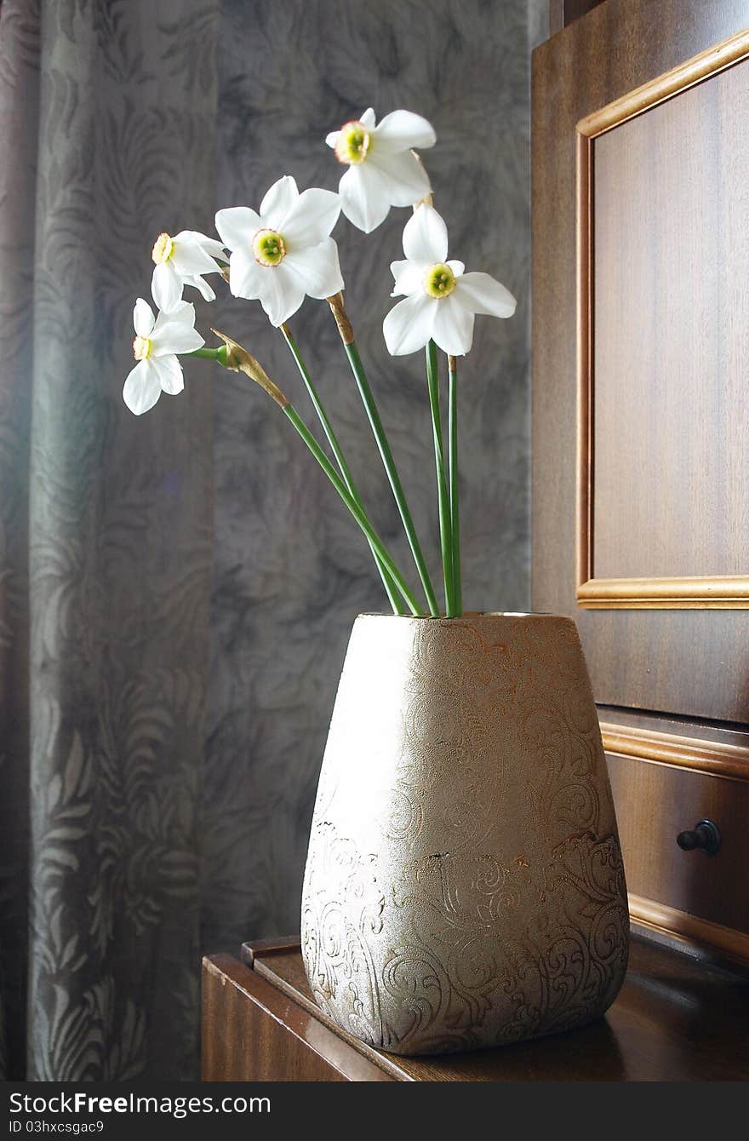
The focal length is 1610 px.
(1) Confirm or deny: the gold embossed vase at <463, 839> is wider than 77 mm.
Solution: yes
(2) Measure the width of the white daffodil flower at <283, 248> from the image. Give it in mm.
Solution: 66
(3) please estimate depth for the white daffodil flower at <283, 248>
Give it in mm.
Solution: 737
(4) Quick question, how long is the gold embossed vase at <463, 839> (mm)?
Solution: 202
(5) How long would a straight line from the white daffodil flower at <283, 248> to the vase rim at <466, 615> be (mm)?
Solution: 200
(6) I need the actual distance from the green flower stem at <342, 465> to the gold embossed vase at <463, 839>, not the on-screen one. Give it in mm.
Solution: 203
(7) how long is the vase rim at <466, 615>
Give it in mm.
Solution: 101
